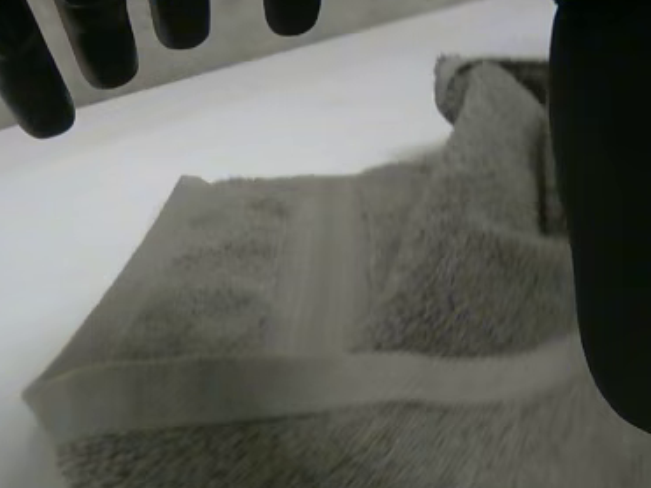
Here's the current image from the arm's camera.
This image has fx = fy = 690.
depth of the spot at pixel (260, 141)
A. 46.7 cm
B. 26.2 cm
A.
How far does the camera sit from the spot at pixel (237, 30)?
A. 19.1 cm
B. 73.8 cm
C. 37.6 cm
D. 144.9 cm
B.
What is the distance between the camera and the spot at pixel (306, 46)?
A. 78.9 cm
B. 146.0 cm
A.
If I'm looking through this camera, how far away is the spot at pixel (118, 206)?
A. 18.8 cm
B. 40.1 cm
B.
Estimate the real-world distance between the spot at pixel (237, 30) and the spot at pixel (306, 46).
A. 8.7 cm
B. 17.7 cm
A.
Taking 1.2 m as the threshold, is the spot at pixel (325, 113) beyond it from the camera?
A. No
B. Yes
A.
